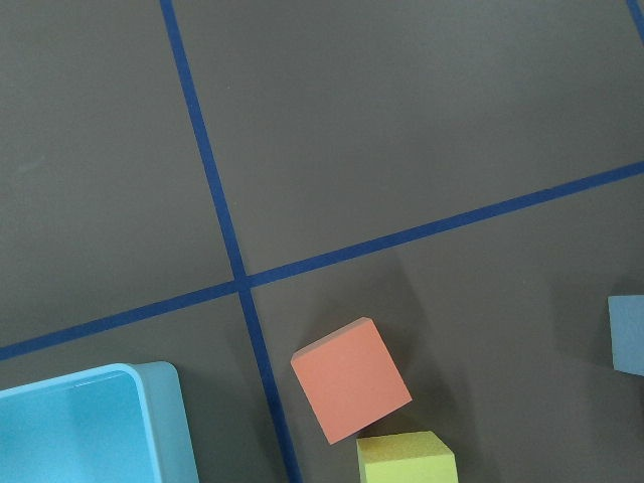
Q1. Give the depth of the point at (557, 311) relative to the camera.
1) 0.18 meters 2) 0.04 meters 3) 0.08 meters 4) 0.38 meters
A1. 4) 0.38 meters

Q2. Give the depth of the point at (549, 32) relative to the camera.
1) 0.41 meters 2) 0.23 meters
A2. 1) 0.41 meters

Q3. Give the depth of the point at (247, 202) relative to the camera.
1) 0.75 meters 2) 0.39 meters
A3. 2) 0.39 meters

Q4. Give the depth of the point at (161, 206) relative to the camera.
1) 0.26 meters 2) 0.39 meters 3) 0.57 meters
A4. 2) 0.39 meters

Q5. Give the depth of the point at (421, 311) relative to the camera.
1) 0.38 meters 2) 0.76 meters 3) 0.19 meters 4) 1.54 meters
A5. 1) 0.38 meters

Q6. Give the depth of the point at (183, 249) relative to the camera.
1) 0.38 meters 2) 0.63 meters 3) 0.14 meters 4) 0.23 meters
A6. 1) 0.38 meters

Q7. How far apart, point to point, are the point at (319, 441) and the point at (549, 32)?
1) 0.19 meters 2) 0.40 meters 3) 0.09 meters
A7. 2) 0.40 meters

